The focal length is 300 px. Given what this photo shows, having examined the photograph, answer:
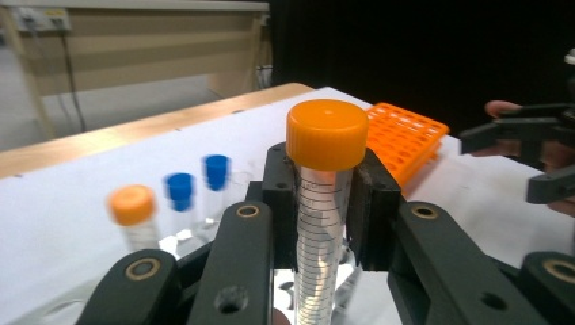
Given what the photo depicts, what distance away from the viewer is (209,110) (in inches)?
22.97

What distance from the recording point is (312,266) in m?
0.102

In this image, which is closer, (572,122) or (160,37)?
(572,122)

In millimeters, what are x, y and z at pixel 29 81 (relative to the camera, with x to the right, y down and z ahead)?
(-1110, -348, 1255)

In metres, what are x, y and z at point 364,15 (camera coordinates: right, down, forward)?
(0.327, -0.629, 1.250)

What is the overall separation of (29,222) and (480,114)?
3.923ft

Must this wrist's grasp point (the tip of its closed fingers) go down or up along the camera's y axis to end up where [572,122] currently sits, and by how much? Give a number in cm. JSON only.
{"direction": "up", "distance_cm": 3.8}

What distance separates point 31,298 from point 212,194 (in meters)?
0.175

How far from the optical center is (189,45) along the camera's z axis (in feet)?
5.405

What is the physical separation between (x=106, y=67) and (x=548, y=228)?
67.28 inches

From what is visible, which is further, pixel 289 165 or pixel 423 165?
pixel 423 165

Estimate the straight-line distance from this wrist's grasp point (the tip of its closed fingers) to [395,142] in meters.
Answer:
0.328

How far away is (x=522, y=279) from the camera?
0.061m

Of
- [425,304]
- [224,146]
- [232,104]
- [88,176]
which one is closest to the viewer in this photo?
[425,304]

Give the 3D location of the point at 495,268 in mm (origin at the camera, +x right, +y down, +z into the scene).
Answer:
(39, 20, 55)

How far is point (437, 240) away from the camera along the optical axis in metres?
0.063

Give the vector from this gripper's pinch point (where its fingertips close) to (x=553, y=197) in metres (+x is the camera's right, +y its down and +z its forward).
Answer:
(0.186, 0.023, 0.103)

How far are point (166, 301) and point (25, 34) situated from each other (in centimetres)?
161.9

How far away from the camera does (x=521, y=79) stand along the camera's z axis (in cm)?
90.8

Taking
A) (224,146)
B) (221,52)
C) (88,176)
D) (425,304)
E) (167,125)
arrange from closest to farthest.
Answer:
(425,304) → (88,176) → (224,146) → (167,125) → (221,52)

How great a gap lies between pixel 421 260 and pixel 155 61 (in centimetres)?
177.8

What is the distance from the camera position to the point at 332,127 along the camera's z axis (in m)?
0.080

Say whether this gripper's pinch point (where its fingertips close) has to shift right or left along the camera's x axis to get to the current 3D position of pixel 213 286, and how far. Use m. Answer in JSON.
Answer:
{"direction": "left", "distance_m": 0.023}

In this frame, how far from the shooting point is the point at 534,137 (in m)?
0.279

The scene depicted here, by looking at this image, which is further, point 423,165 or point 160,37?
point 160,37

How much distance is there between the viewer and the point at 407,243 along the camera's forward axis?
6.9 centimetres

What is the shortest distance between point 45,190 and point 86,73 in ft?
4.420
